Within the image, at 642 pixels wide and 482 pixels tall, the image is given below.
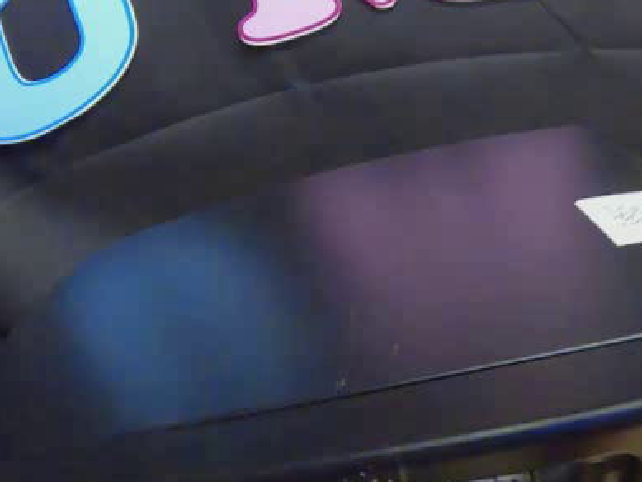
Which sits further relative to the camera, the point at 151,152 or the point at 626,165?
the point at 151,152

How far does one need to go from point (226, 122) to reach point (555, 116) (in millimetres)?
385

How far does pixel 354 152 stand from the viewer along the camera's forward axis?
0.645 meters

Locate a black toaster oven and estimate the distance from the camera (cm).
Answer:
(418, 317), 13.2 cm

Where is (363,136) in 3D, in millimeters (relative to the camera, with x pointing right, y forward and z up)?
(45, 636, 145)

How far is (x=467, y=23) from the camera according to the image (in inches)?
22.45

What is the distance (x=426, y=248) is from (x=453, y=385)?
0.245ft

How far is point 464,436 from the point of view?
0.089 meters

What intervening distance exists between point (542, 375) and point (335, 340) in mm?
55

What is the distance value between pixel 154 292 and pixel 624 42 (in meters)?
0.622

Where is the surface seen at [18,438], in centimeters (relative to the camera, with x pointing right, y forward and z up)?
(-10.6, 15.1, -6.4)

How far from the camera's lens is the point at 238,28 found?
0.594 meters

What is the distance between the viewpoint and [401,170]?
0.271 meters

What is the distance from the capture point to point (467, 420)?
9.3cm

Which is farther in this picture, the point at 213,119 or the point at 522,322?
the point at 213,119

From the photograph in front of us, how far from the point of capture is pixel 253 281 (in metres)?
0.191

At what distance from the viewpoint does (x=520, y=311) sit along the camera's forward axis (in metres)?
0.120

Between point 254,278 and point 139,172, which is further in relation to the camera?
point 139,172
